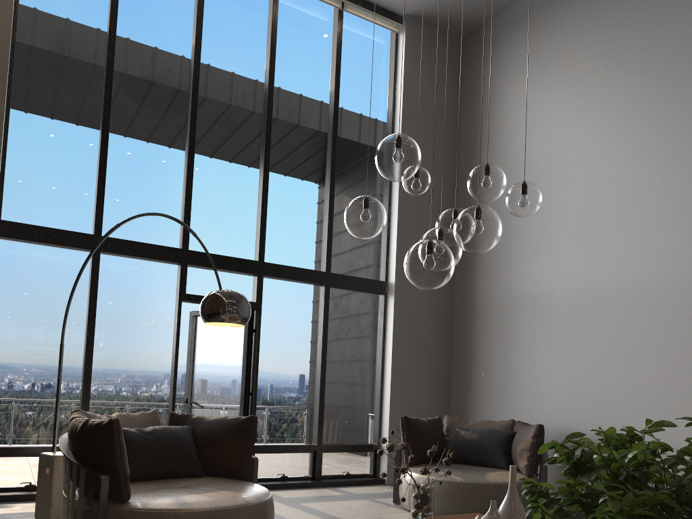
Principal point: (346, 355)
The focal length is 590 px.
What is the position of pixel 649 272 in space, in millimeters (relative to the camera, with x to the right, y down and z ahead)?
(2803, -769, 5471)

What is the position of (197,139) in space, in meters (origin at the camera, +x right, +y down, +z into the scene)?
(-1.61, -2.35, 6.42)

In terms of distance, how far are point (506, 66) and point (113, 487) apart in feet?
21.9

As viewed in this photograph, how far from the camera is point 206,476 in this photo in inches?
181

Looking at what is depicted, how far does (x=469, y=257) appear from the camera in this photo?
25.0 ft

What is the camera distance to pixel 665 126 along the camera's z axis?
17.8 feet

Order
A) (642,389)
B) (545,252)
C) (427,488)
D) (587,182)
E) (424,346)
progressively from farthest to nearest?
(424,346) → (545,252) → (587,182) → (642,389) → (427,488)

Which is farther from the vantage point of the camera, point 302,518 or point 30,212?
point 30,212

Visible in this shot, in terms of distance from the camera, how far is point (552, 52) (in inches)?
262

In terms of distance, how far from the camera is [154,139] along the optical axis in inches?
243

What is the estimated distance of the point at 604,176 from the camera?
5.96 metres

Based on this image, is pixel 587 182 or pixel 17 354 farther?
pixel 587 182

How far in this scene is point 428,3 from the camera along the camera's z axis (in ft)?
24.0

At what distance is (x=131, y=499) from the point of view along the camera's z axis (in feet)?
11.8

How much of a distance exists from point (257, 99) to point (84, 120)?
193 cm

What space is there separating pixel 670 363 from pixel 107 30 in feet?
20.6

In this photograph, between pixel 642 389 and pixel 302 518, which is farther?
pixel 642 389

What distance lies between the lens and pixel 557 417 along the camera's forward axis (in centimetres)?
625

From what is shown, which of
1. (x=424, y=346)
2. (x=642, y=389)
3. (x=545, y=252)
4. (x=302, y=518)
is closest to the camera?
(x=302, y=518)

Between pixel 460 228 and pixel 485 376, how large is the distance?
457 cm

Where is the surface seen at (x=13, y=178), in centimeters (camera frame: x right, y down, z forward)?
(-310, -165, 552)

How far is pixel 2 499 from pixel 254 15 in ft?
18.9

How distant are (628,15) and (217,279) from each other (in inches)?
199
